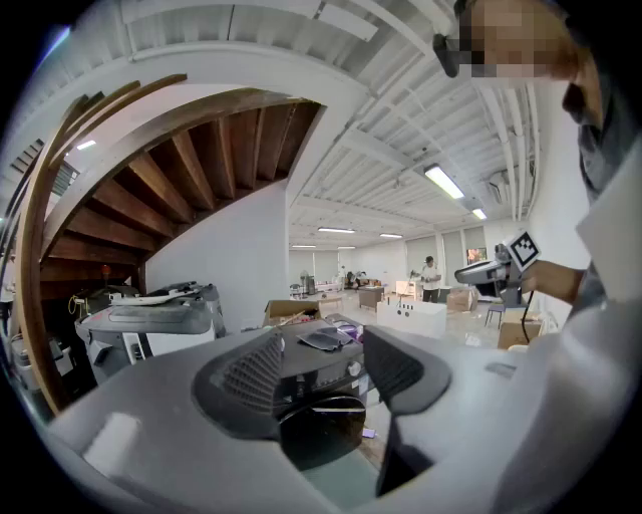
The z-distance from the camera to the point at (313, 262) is 230.8 inches.
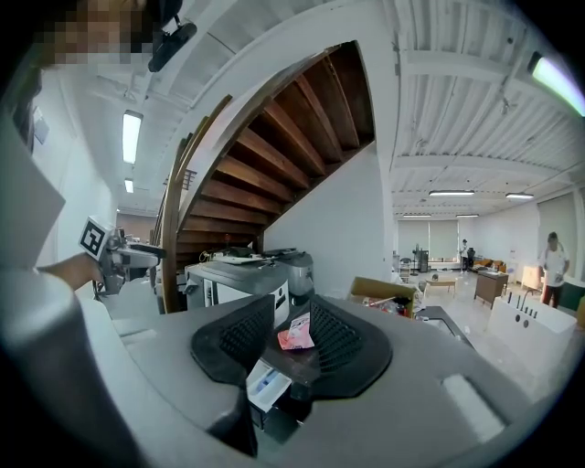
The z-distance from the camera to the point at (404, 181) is 98.2 inches.
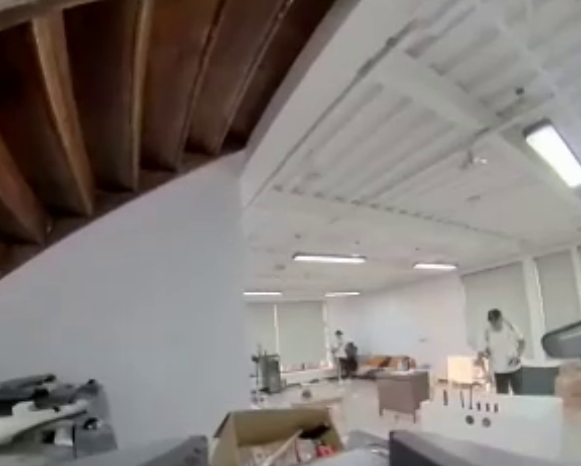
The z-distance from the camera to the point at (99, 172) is 53.9 inches.
